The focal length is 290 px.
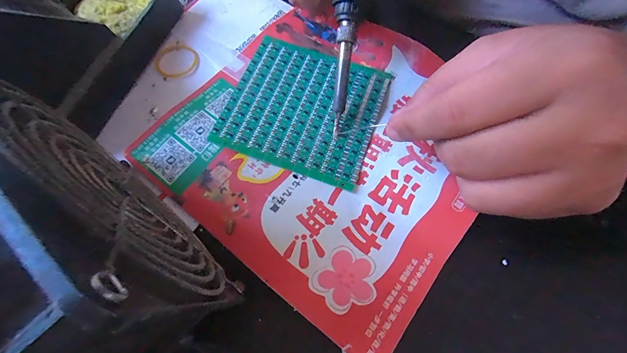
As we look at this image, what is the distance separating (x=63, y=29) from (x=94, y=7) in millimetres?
65

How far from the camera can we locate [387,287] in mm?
161

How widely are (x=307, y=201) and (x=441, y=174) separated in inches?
3.35

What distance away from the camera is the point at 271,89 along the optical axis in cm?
20.4

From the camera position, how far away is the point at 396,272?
16.4 centimetres

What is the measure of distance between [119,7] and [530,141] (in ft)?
0.901

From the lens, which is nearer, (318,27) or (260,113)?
(260,113)

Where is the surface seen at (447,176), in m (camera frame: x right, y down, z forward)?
(0.083, 0.000, 0.176)

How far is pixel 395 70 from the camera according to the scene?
0.210 meters

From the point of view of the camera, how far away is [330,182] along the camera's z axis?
0.181 meters

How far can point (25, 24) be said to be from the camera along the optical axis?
0.494 feet

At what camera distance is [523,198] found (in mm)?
119

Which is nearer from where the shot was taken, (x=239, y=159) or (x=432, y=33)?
(x=239, y=159)

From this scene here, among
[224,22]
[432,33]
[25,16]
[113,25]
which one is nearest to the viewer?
[25,16]

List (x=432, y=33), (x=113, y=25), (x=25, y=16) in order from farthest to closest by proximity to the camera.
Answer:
(x=432, y=33)
(x=113, y=25)
(x=25, y=16)

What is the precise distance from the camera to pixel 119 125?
7.96 inches

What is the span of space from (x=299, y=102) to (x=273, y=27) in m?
0.074

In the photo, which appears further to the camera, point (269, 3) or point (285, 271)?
point (269, 3)

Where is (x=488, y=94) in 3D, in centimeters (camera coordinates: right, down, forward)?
(6.8, -3.2, 11.0)

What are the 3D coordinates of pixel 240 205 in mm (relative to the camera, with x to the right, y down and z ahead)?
(-44, 18, 178)

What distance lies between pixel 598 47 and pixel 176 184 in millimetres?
207

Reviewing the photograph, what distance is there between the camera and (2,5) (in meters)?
0.146

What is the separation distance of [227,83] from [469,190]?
0.568 ft
